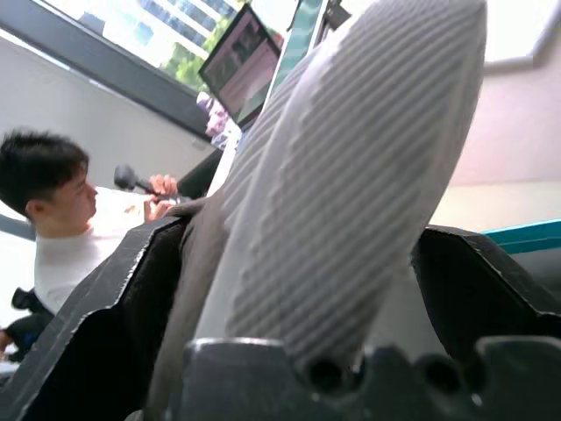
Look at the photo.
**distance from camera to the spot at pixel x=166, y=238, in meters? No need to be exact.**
I'd say 0.07 meters.

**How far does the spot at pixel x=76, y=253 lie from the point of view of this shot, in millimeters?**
858 millimeters or so.

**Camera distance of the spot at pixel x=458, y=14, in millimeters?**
62 millimeters or so.

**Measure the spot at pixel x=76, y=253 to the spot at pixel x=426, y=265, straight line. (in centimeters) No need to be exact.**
It's about 95 centimeters.

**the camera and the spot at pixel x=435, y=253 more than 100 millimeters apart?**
No

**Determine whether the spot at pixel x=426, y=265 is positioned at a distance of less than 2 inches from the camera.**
No

